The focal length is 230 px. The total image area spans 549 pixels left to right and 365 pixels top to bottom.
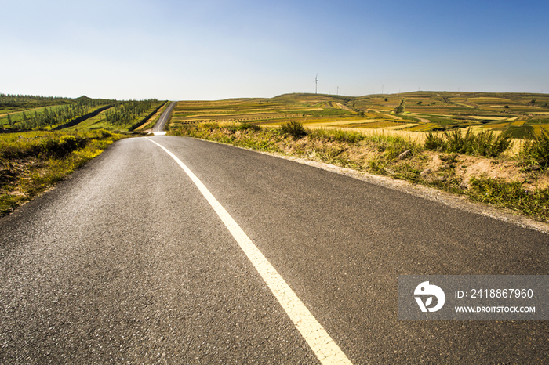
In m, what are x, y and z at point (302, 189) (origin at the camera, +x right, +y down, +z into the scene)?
(0.56, 0.14, 4.74)

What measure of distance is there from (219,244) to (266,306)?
43.6 inches

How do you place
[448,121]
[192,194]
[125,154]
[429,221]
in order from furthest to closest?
1. [448,121]
2. [125,154]
3. [192,194]
4. [429,221]

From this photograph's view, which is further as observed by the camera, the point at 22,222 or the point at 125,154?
the point at 125,154

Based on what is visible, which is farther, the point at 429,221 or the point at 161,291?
the point at 429,221

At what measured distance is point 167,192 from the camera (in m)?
4.73

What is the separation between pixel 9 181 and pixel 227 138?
1045cm

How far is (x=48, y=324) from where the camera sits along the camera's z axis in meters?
1.71

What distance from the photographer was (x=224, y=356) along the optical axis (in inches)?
56.9

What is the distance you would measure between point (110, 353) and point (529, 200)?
5752 millimetres

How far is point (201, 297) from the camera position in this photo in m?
1.94

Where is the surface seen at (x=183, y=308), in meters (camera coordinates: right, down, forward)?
(-0.71, 0.99, 1.82)

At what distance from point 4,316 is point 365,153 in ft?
25.9

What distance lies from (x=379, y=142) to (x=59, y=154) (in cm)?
1208

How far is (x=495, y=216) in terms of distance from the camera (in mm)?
3387

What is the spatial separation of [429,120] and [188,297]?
184ft

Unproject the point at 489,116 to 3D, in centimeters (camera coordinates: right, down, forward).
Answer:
(4552, -1406, 4956)

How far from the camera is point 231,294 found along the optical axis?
1959mm

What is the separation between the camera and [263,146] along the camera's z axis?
1141 centimetres

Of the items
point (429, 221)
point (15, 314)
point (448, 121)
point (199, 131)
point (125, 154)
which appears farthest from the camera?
point (448, 121)

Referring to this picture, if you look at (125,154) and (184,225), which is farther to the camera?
(125,154)

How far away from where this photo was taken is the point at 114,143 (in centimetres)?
1936

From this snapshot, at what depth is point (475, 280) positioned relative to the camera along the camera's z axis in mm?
2084
